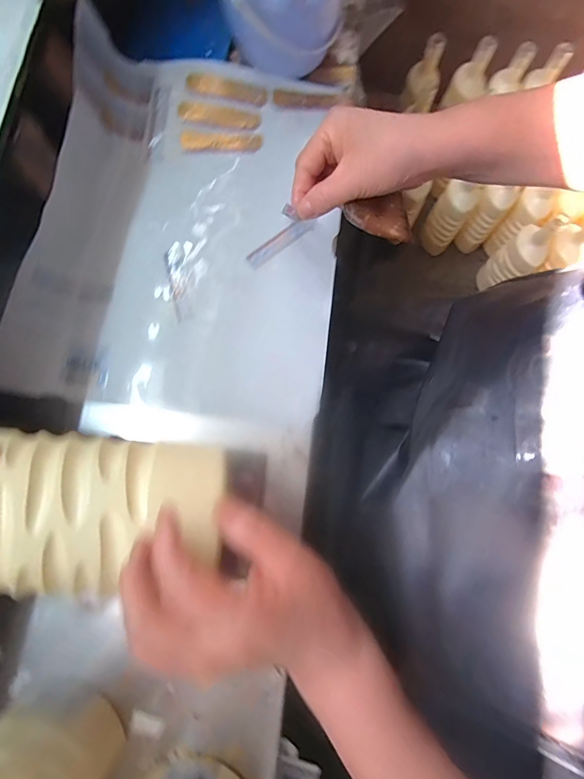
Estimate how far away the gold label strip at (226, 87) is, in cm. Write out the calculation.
Endpoints: (185, 81), (267, 96)
Physical size ≈ 9.5 cm
Size in pixels = √((267 − 185)² + (96 − 81)²) = 83 px
Focal length ≈ 380 px
Depth = focal length × physical size / size in pixels = 380 × 9.5 / 83 = 43.5 cm
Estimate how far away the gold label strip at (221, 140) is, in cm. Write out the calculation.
Endpoints: (180, 140), (262, 141)
Physical size ≈ 9.5 cm
Size in pixels = √((262 − 180)² + (141 − 140)²) = 82 px
Depth = focal length × physical size / size in pixels = 380 × 9.5 / 82 = 44.0 cm
